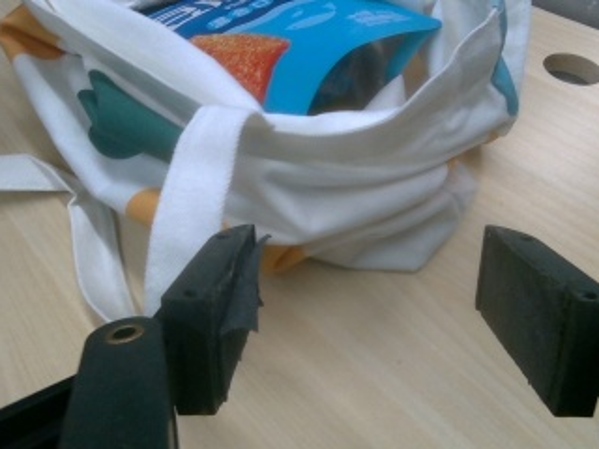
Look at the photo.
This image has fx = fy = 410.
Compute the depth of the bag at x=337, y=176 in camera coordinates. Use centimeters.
16.8 cm
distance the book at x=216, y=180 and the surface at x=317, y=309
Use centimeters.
Not visible
